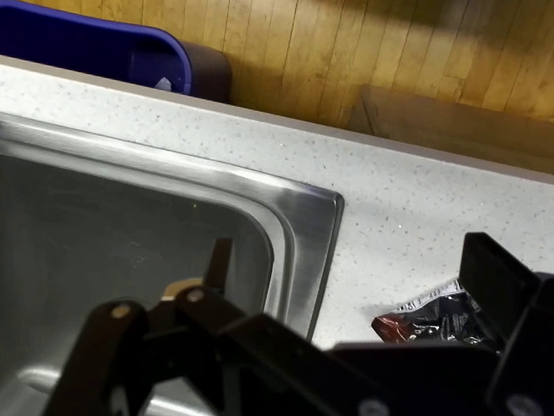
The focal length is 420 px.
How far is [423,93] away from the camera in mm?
1140

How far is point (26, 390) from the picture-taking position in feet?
2.00

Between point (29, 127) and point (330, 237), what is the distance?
27.2cm

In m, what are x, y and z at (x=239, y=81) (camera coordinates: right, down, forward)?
(-0.107, -0.360, 1.195)

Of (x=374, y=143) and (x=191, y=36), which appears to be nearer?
(x=374, y=143)

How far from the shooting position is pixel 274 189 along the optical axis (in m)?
0.34

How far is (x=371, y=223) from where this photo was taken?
0.35 meters

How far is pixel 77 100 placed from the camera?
0.34 meters

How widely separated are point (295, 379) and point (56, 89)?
0.35 metres

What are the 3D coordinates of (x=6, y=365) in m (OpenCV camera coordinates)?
(-0.384, 0.223, 0.592)

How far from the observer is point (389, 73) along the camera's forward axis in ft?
3.71

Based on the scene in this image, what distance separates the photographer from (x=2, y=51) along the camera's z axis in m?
0.74

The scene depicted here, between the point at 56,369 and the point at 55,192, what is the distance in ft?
0.95

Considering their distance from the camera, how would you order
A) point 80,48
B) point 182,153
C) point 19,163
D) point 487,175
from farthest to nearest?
1. point 80,48
2. point 19,163
3. point 182,153
4. point 487,175

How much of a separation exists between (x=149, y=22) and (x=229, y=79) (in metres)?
0.28

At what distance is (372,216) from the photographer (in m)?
0.35

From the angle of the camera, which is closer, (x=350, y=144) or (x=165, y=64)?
(x=350, y=144)
